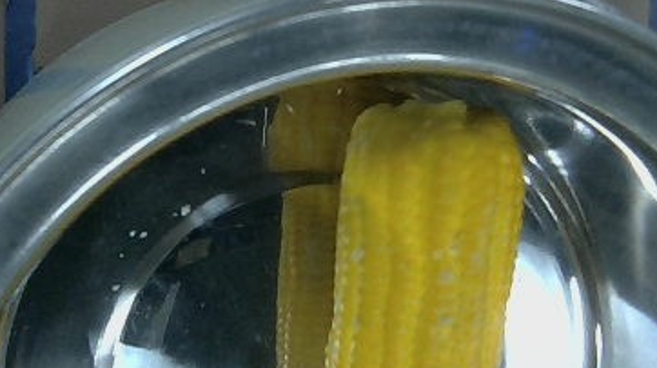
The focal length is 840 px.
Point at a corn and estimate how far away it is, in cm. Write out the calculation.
Location: (431, 189)
Opposite edges: (330, 329), (502, 343)
Apparent span = √((502 − 330)² + (343 − 329)²) = 173 px
Real span ≈ 4.4 cm
Distance = focal length × real span ÷ apparent span = 840 × 4.4 ÷ 173 = 21.4 cm
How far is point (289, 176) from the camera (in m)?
0.251
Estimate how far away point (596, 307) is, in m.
0.271
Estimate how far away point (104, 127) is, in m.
0.160
